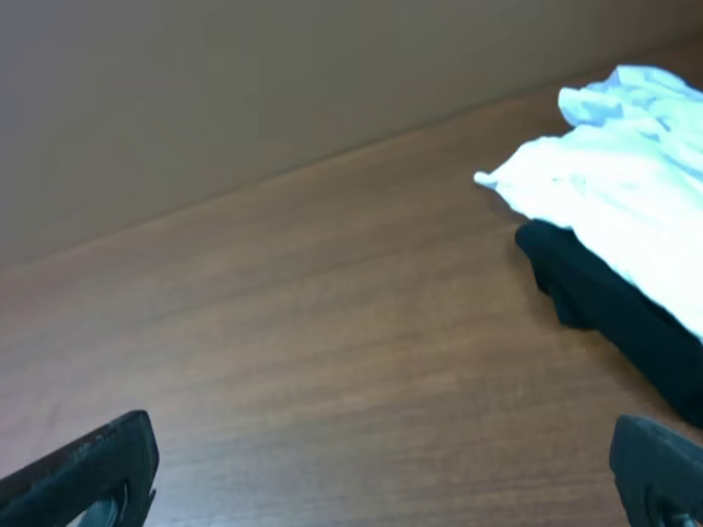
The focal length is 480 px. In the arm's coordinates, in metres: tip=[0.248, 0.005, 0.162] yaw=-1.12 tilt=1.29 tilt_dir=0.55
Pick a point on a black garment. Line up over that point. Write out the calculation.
Black garment: pixel (649, 337)
Going straight down, the gripper lands: below the picture
Error right in the picture ≈ 0.099 m
Error up in the picture ≈ 0.127 m
Picture right, in the arm's axes = (cos(yaw), sin(yaw)) = (cos(-1.12), sin(-1.12)) = (0.436, -0.900)
Picture up, in the arm's axes = (-sin(yaw), cos(yaw)) = (0.900, 0.436)
Move = error right · picture right + error up · picture up = 0.099 · (0.436, -0.900) + 0.127 · (0.900, 0.436) = (0.157, -0.034) m
Goal = tip + move = (0.248, 0.005) + (0.157, -0.034) = (0.405, -0.029) m
Distance to move = √(0.157² + (-0.034)²) = 0.161 m
Lined up before the move (within 0.02 m)? 0.161 ≥ 0.02, so no
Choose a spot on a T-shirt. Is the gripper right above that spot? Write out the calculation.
T-shirt: pixel (692, 191)
Going straight down, the gripper lands: below the picture
Error right in the picture ≈ 0.170 m
Error up in the picture ≈ 0.242 m
Picture right, in the arm's axes = (cos(yaw), sin(yaw)) = (cos(-1.12), sin(-1.12)) = (0.436, -0.900)
Picture up, in the arm's axes = (-sin(yaw), cos(yaw)) = (0.900, 0.436)
Move = error right · picture right + error up · picture up = 0.170 · (0.436, -0.900) + 0.242 · (0.900, 0.436) = (0.292, -0.047) m
Goal = tip + move = (0.248, 0.005) + (0.292, -0.047) = (0.540, -0.042) m
Distance to move = √(0.292² + (-0.047)²) = 0.296 m
Lined up (within 0.02 m)? 0.296 ≥ 0.02, so no
